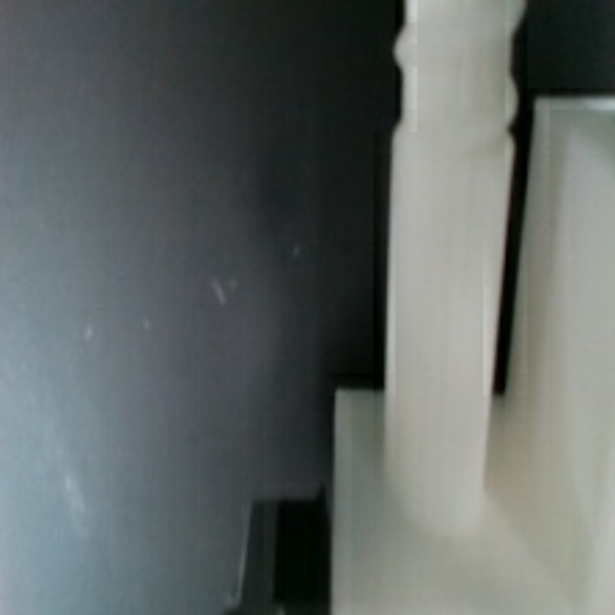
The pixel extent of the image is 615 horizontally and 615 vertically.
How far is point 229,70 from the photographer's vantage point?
0.240 feet

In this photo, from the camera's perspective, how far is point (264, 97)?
74mm

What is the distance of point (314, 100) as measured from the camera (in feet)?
0.239

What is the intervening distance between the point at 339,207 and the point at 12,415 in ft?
0.250

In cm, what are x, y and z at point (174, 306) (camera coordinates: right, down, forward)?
(-2.7, 0.0, 8.5)

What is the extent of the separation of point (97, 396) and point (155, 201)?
3.0 cm

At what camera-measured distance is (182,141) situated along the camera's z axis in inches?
3.02

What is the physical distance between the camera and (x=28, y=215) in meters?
0.083

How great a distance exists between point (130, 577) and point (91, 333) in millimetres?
37

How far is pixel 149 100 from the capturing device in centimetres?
7.5

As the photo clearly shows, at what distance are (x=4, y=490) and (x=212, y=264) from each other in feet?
0.206

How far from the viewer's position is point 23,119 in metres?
0.078

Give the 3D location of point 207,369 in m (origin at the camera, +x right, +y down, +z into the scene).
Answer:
(-0.021, 0.008, 0.088)

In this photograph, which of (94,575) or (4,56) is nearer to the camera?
(4,56)

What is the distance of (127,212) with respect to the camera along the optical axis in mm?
81

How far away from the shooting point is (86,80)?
0.248 ft

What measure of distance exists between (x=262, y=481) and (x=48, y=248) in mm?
50

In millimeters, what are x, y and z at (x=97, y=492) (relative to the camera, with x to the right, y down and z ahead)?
(-48, 24, 98)

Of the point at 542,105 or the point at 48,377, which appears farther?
the point at 48,377
